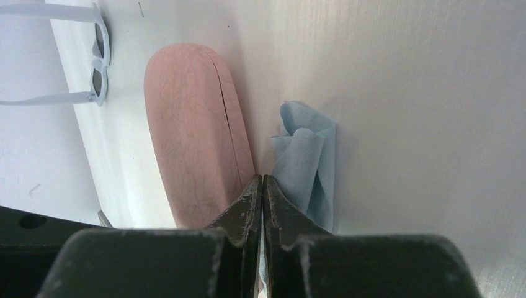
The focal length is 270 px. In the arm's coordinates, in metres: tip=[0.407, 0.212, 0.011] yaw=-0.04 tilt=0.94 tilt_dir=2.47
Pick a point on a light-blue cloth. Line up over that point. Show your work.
Light-blue cloth: pixel (304, 146)
Spot straight below the gripper: (262, 179)
Gap right in the picture ≈ 0.033 m
Gap up in the picture ≈ 0.031 m
Picture right, in the arm's axes = (cos(yaw), sin(yaw)) = (cos(-0.04), sin(-0.04)) = (0.999, -0.040)
Picture up, in the arm's axes = (-sin(yaw), cos(yaw)) = (0.040, 0.999)
Move = gap right × picture right + gap up × picture up = 0.033 × (0.999, -0.040) + 0.031 × (0.040, 0.999) = (0.034, 0.030) m
Goal = tip + move = (0.407, 0.212) + (0.034, 0.030) = (0.441, 0.242) m
Distance to move = √(0.034² + 0.030²) = 0.045 m
Lined up before the move (within 0.02 m)? 0.045 ≥ 0.02, so no
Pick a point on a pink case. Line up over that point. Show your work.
Pink case: pixel (200, 139)
Spot straight below the gripper: (262, 179)
Gap right in the picture ≈ -0.016 m
Gap up in the picture ≈ 0.026 m
Picture right, in the arm's axes = (cos(yaw), sin(yaw)) = (cos(-0.04), sin(-0.04)) = (0.999, -0.040)
Picture up, in the arm's axes = (-sin(yaw), cos(yaw)) = (0.040, 0.999)
Move = gap right × picture right + gap up × picture up = -0.016 × (0.999, -0.040) + 0.026 × (0.040, 0.999) = (-0.015, 0.027) m
Goal = tip + move = (0.407, 0.212) + (-0.015, 0.027) = (0.392, 0.239) m
Distance to move = √((-0.015)² + 0.027²) = 0.031 m
Lined up before the move (within 0.02 m)? 0.031 ≥ 0.02, so no
